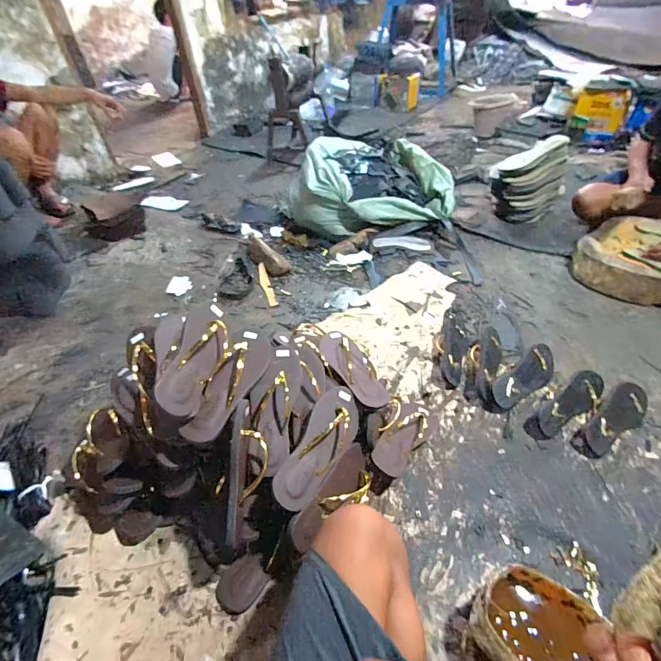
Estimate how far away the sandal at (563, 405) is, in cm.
84.9
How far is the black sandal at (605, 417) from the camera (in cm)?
81.7
